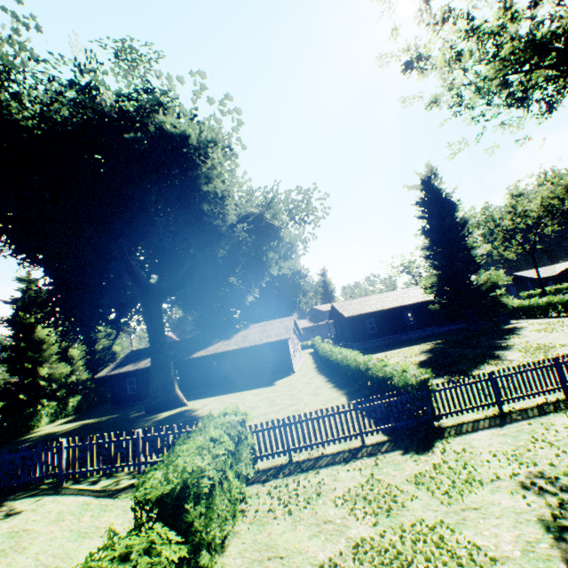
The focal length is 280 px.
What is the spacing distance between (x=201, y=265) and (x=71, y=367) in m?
28.4

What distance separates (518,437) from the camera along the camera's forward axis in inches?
318

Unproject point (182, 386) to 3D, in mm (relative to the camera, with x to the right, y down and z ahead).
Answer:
(-10639, 10732, 29734)

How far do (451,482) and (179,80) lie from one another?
27377 mm

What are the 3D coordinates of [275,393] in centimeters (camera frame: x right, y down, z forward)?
(-61, 798, 2069)

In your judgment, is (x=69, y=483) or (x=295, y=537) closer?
(x=295, y=537)

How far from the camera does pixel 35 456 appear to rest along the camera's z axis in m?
9.42

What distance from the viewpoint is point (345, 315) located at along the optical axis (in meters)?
34.7

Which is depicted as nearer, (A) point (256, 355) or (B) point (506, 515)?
(B) point (506, 515)

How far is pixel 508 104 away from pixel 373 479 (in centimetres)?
1900

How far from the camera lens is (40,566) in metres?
5.43

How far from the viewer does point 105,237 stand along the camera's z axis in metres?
20.0

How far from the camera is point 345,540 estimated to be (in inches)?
221

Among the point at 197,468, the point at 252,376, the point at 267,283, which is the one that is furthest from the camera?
the point at 267,283

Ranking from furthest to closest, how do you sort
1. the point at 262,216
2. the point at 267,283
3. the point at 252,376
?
the point at 267,283 > the point at 252,376 > the point at 262,216

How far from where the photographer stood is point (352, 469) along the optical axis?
815 cm

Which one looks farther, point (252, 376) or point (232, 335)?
point (232, 335)

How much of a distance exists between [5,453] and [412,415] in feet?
45.1

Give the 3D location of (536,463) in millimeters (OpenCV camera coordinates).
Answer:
(5946, 4232, 6688)

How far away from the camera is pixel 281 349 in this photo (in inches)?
1131

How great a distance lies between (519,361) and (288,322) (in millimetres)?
20472

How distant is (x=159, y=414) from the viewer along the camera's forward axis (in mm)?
22031

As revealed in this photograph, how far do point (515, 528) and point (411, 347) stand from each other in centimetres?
2624
